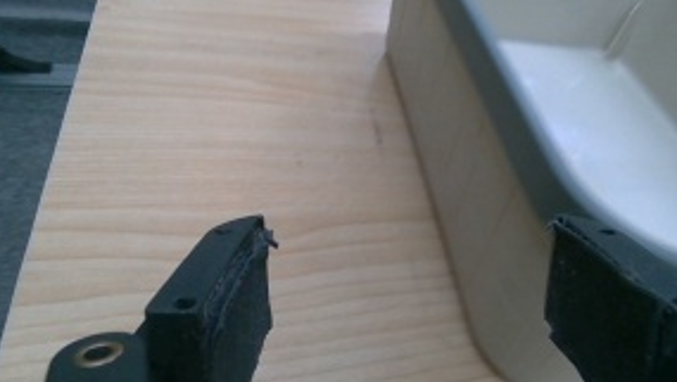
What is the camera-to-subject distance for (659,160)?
29.0 centimetres

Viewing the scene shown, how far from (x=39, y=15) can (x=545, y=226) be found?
147.1 centimetres

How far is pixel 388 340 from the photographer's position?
18.6cm

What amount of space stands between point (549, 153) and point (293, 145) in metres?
0.145

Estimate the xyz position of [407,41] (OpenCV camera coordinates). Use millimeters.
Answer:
(36, -77, 272)

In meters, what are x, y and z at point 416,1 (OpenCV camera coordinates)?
(0.038, -0.091, 0.251)

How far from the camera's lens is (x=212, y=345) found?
0.070 meters

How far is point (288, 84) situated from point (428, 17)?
0.089m

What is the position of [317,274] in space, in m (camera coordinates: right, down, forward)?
(-0.008, 0.033, 0.202)

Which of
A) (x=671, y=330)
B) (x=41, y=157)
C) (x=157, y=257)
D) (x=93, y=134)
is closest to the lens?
(x=671, y=330)

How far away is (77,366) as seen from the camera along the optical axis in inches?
2.47

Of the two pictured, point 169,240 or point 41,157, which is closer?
point 169,240

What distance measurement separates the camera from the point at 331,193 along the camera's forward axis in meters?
0.234

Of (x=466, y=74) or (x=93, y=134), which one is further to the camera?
(x=93, y=134)

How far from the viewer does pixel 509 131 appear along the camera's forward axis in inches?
5.75

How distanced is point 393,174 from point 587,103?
15.4cm

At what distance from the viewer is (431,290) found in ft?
0.668

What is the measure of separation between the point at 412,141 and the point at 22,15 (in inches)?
53.37

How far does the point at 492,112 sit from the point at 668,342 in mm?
100

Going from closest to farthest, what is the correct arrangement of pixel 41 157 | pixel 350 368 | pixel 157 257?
pixel 350 368 < pixel 157 257 < pixel 41 157

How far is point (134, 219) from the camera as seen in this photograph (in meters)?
0.209

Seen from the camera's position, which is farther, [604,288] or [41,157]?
[41,157]

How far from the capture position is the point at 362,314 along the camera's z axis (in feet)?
0.629
